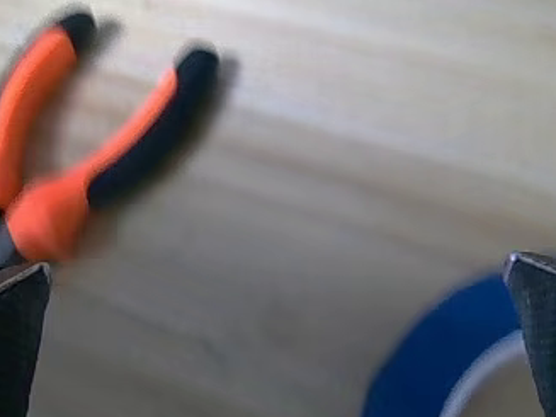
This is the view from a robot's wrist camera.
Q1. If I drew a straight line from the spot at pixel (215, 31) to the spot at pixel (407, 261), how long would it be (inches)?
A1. 4.3 inches

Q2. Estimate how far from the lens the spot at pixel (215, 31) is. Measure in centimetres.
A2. 23.8 centimetres

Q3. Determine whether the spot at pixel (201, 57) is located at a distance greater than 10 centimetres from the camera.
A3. yes

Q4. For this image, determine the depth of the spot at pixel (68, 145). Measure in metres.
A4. 0.221 metres

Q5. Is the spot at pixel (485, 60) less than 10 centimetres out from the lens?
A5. no

